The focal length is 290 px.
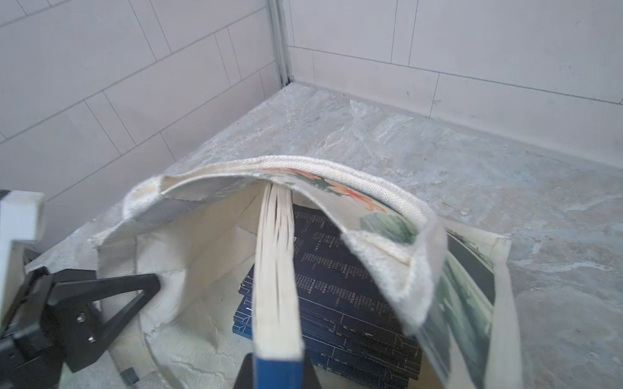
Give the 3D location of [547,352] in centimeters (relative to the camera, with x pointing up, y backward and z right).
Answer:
(-14.5, -31.2, 23.0)

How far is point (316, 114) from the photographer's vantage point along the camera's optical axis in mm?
646

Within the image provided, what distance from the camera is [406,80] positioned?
0.60 meters

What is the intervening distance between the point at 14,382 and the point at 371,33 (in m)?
0.68

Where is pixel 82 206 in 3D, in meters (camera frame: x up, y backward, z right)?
(-0.024, -0.549, -0.490)

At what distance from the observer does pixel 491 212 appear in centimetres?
42.8

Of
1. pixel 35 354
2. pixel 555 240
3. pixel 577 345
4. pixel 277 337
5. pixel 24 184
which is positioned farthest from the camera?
pixel 24 184

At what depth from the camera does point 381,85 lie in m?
0.64

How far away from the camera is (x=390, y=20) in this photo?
55.3 centimetres

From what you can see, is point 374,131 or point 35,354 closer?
point 35,354

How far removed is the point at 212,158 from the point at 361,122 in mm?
325

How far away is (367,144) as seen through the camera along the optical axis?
557mm

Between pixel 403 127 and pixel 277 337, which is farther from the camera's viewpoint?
pixel 403 127

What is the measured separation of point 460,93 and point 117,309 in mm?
597

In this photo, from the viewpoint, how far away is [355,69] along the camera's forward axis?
2.157ft

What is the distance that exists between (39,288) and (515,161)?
61.4 centimetres

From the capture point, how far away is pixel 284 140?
0.61 metres
